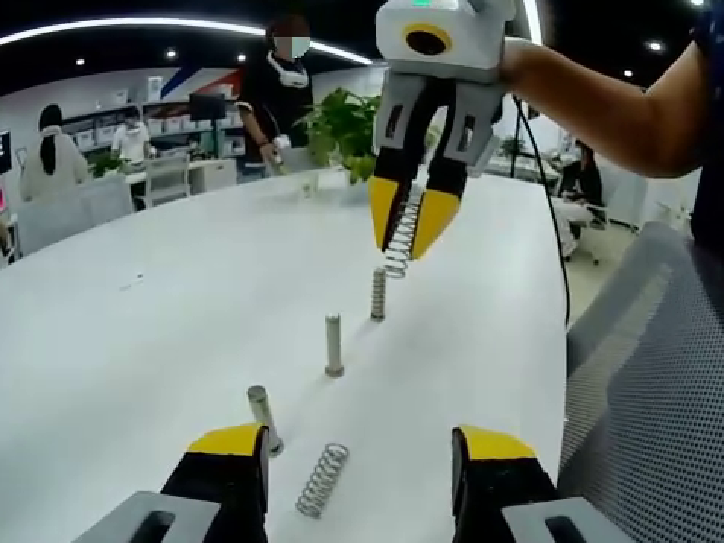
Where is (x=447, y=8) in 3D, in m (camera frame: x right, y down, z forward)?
(0.043, -0.137, 0.120)

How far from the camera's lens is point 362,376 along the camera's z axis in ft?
0.875

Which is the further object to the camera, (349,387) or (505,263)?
(505,263)

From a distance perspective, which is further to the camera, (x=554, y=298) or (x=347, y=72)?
(x=347, y=72)

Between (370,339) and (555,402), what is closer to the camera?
(555,402)

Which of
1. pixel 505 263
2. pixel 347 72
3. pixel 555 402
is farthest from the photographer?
pixel 347 72

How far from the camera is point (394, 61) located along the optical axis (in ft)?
0.591

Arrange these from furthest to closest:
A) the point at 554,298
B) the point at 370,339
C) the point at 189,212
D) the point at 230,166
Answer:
the point at 230,166, the point at 189,212, the point at 554,298, the point at 370,339

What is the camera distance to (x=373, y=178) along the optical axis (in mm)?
208

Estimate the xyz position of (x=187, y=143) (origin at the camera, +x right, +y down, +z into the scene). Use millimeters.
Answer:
(-2538, -1867, 3929)

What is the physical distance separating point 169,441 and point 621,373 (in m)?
0.374

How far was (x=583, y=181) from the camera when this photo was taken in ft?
9.794

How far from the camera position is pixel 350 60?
485.2cm

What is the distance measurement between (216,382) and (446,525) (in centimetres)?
21.3

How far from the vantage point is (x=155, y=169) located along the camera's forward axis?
2.378 m

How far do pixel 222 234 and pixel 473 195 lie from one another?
839 millimetres

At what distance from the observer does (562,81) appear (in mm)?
217

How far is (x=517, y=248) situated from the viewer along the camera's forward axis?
1.887 ft

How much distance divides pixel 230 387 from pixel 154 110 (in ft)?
17.326

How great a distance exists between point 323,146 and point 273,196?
0.766 feet

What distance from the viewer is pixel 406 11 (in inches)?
5.08

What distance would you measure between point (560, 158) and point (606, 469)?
420.2 centimetres

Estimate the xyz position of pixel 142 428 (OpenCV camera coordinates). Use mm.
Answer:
(-175, 122, 188)
